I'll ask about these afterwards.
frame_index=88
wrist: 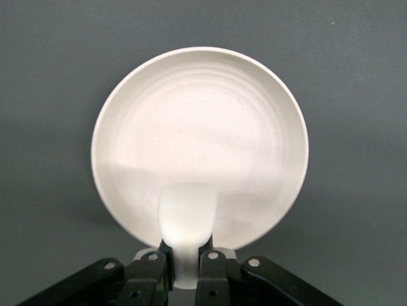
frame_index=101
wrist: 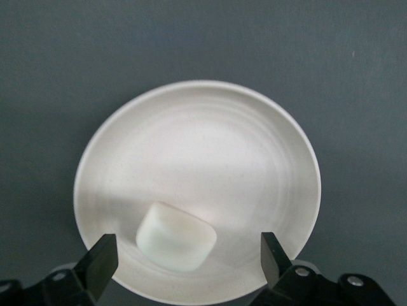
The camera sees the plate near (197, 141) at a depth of 206 mm.
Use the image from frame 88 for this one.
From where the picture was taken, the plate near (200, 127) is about 237 mm away.
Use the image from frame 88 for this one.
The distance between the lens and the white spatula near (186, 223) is 139 mm.
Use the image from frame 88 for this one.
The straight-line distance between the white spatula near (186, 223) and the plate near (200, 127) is 118 mm.
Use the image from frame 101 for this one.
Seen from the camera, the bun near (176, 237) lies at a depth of 228 mm.
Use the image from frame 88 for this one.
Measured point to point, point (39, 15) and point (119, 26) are 64 mm apart.
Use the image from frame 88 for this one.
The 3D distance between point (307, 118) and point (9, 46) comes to 278 mm.
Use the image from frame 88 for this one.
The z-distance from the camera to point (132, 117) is 223 mm.
